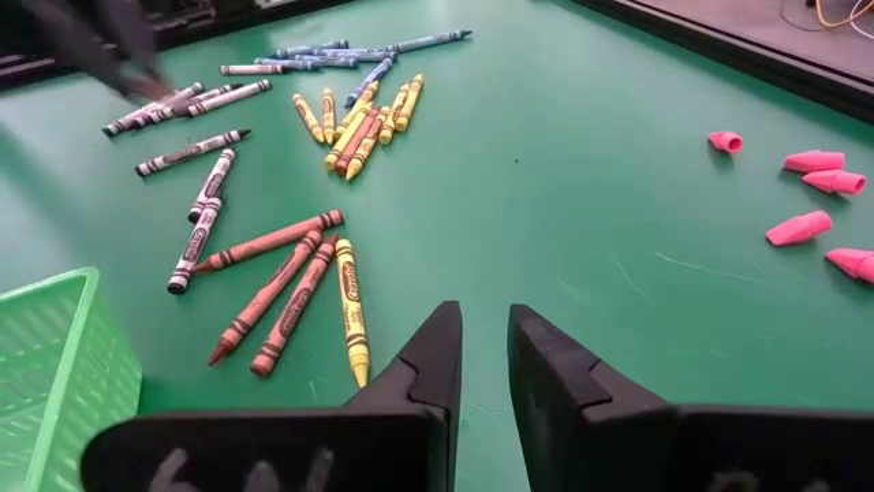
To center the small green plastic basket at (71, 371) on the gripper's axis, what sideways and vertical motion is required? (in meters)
It's 0.138 meters left and 0.035 meters down.

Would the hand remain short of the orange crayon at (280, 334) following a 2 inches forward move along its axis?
Yes.

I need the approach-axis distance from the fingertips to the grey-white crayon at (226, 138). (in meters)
Roughly 0.286 meters ahead of the tips.

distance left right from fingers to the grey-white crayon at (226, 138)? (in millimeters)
Approximately 194 millimeters left.

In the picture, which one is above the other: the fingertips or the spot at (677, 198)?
The spot at (677, 198) appears above the fingertips in the picture.

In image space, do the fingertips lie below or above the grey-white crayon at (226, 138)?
In the 2D image, the fingertips are below the grey-white crayon at (226, 138).

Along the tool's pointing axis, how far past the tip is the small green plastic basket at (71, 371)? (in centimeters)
3.2 centimeters from the fingertips.

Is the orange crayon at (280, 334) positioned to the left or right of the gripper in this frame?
My answer: left.

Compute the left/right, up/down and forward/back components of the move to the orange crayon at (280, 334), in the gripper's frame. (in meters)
In the end effector's own frame, reaching the orange crayon at (280, 334) takes a move of 0.090 meters left, 0.058 meters down and 0.094 meters forward.

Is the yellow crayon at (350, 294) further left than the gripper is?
Yes.

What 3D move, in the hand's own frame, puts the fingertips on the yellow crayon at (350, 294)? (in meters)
The gripper should go 0.060 meters left, 0.046 meters down and 0.114 meters forward.

